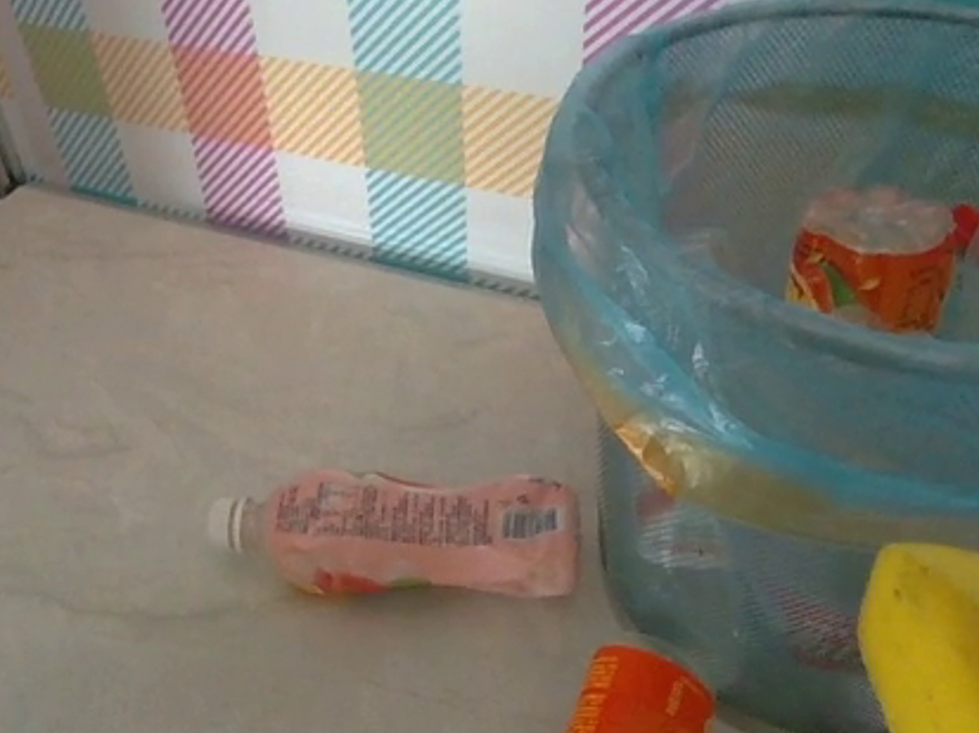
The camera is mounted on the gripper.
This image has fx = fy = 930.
So if the pink bottle at x=401, y=534 were to go to where the orange-labelled bottle at x=880, y=264 is, what's that move in the camera's left/right, up/down and forward/back? [cm]
=> Right by 18.5 cm, then up by 14.8 cm, then back by 13.7 cm.
Would the pink bottle at x=401, y=534 turn out too wide for fingers spreading to 9 cm? Yes or no?
=> No.
